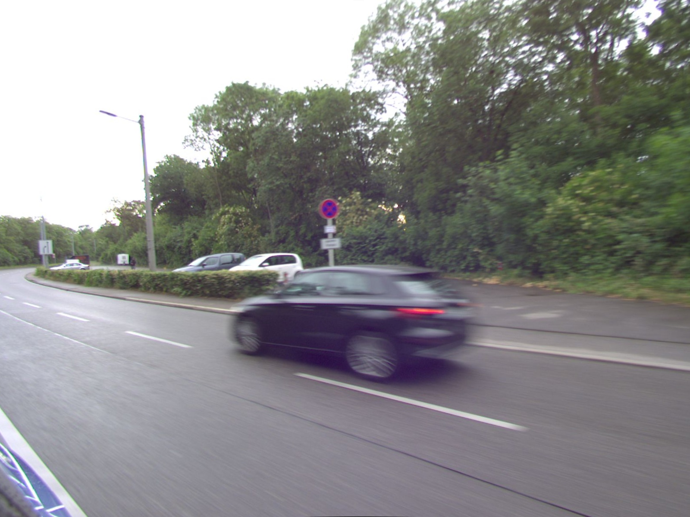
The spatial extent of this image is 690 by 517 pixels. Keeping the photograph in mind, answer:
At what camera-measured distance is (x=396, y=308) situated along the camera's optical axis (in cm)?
497

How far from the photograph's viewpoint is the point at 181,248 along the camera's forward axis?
50663mm

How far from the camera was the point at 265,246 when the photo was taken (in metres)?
37.5

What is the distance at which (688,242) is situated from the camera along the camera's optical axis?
445 inches

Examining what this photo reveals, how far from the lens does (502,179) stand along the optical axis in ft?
59.0

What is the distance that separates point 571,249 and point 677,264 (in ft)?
11.6

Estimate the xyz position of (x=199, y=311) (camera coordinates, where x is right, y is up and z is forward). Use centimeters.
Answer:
(-464, -164, 1398)

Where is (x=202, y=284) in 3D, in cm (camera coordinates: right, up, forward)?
(-549, -98, 1688)

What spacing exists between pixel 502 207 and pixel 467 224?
3.73 metres

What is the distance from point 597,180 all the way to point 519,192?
270 cm

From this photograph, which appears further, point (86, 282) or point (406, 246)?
point (86, 282)

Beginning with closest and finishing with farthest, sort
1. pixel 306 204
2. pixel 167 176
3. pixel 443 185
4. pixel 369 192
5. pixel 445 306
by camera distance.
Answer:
pixel 445 306, pixel 443 185, pixel 369 192, pixel 306 204, pixel 167 176

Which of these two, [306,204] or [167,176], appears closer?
[306,204]

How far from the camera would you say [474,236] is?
65.0 ft

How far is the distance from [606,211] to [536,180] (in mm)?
4960

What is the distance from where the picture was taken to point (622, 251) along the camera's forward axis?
1382cm

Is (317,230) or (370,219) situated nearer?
(370,219)

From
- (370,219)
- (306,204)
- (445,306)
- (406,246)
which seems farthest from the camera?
(306,204)

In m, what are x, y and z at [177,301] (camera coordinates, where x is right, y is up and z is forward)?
(-6.38, -1.59, 16.69)

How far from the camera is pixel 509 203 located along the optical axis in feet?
61.1

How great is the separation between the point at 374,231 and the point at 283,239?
11417 mm

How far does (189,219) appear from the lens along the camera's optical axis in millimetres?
60900

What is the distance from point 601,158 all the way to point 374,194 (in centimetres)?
2028
